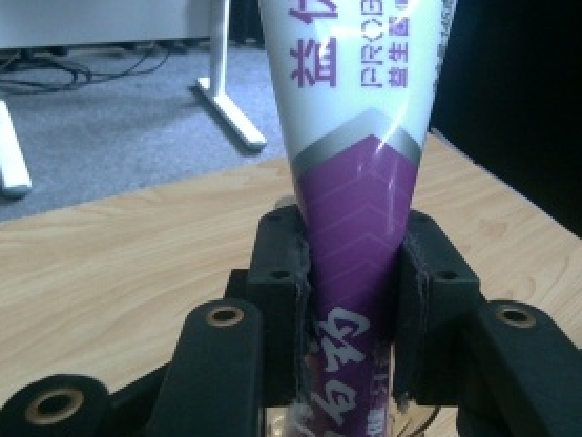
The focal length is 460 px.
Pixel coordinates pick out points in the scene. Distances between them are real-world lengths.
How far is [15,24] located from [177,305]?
4.414 ft

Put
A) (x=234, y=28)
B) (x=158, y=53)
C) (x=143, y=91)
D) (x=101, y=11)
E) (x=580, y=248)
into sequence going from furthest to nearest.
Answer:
(x=234, y=28), (x=158, y=53), (x=143, y=91), (x=101, y=11), (x=580, y=248)

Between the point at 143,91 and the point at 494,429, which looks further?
the point at 143,91

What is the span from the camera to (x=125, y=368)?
0.283 m

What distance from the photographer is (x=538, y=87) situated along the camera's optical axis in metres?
1.179

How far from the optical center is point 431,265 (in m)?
0.080

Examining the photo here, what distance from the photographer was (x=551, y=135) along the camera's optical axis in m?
1.177

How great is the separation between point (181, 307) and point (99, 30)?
1.358 m

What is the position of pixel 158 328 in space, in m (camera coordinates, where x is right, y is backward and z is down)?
(-0.090, -0.309, 0.075)

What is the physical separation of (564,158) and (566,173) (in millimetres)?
38

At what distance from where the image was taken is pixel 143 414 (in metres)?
0.068

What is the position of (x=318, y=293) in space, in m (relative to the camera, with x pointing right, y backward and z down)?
(0.005, -0.089, 0.015)

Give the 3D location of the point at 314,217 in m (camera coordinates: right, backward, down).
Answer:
(0.004, -0.085, 0.000)

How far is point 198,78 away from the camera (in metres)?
1.859

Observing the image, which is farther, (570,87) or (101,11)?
(101,11)

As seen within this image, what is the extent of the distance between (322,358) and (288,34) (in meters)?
0.060

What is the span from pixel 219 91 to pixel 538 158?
3.615ft

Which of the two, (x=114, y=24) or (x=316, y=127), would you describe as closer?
(x=316, y=127)

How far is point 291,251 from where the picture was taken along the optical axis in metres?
0.086

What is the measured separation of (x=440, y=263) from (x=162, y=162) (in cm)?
145.0

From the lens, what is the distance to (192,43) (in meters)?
2.186

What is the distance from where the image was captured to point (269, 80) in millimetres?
2011

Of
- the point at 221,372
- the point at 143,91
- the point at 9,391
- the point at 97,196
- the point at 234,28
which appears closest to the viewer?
the point at 221,372
